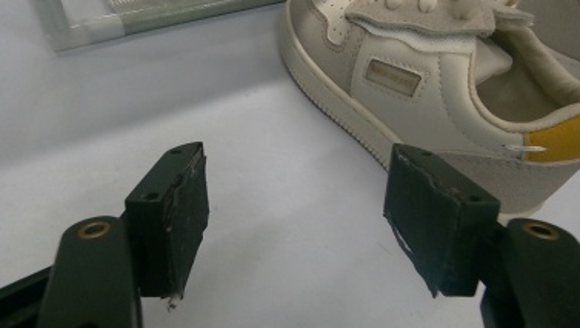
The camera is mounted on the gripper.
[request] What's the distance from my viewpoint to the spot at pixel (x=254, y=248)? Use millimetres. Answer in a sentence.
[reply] The spot at pixel (x=254, y=248) lies at roughly 133 mm from the camera.
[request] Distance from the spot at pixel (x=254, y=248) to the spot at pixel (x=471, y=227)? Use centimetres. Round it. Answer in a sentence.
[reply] Measured in 3D, the distance from the spot at pixel (x=471, y=227) to the spot at pixel (x=254, y=248) is 8 cm.
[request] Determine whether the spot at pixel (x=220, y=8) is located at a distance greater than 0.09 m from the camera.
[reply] Yes
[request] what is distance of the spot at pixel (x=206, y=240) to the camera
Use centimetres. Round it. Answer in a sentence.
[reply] In this image, the depth of the spot at pixel (x=206, y=240) is roughly 13 cm.
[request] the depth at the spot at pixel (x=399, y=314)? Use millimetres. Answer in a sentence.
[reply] The spot at pixel (x=399, y=314) is at a depth of 132 mm.
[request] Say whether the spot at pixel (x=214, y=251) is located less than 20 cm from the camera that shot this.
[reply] Yes
